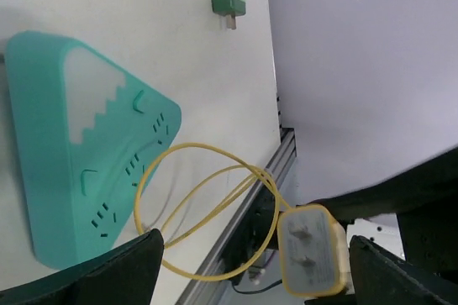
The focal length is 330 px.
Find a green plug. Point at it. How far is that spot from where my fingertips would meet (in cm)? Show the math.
Where the fingertips would meet: pixel (254, 240), depth ≈ 14.9 cm
Green plug: pixel (236, 10), depth ≈ 37.2 cm
Ahead = object depth - fingertip depth = 37.2 - 14.9 = 22.3 cm
Right of the fingertips ≈ -3.0 cm
Down from the fingertips ≈ -23.5 cm
Straight-line distance = √(ahead² + right² + down²) = √(22.3² + (-3.0)² + (-23.5)²) = 32.5 cm
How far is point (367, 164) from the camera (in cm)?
73.1
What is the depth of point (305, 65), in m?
0.65
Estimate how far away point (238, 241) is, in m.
0.47
